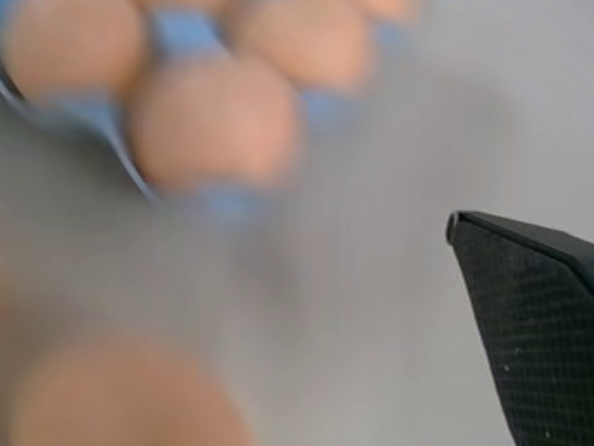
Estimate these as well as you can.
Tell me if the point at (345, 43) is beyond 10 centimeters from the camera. Yep.
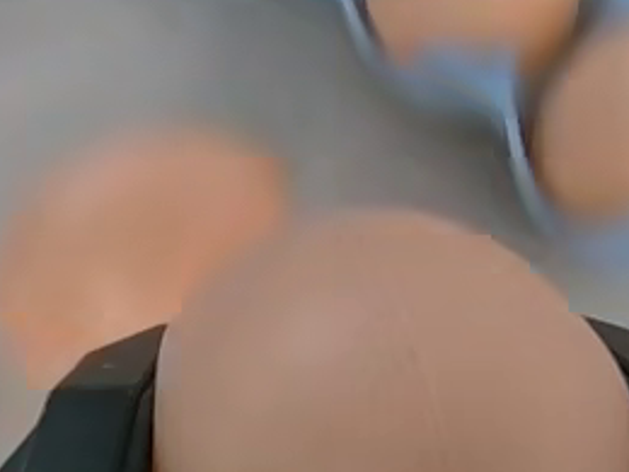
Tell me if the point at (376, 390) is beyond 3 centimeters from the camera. Yep.
